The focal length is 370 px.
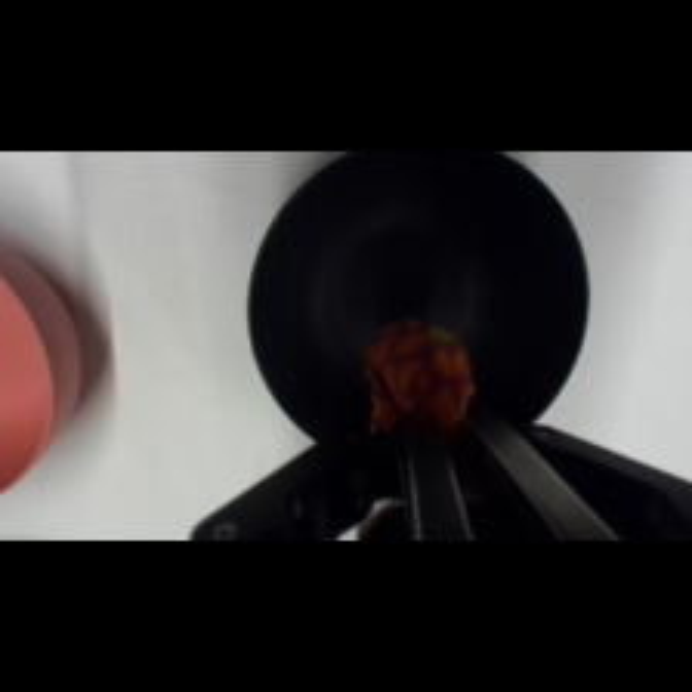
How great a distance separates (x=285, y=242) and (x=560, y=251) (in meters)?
0.149

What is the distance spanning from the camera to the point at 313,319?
24.3cm

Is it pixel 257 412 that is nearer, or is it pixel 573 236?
pixel 573 236

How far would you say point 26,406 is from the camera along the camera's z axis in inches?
10.24

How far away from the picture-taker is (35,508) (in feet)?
0.934

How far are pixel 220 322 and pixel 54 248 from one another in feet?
0.378

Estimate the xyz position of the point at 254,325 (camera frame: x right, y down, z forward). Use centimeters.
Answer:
(-4.8, -1.3, 19.3)

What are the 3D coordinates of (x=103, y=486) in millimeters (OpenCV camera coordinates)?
(-184, 103, 282)

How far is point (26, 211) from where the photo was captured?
0.780 ft

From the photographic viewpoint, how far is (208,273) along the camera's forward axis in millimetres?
248

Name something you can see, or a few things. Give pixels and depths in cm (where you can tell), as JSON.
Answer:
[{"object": "round pink-red bowl", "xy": [32, 387], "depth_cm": 25.9}, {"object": "small red-orange ball", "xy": [418, 375]}, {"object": "glossy round black bowl", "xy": [310, 295], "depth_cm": 23.9}]

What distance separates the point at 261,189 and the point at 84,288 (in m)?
0.135

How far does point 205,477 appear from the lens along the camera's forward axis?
281 mm

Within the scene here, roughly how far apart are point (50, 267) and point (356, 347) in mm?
208

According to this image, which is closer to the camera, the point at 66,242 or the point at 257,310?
the point at 257,310

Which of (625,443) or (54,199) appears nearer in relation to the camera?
(54,199)

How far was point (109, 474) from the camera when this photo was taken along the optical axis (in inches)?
11.01

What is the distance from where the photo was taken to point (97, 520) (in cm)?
28.8
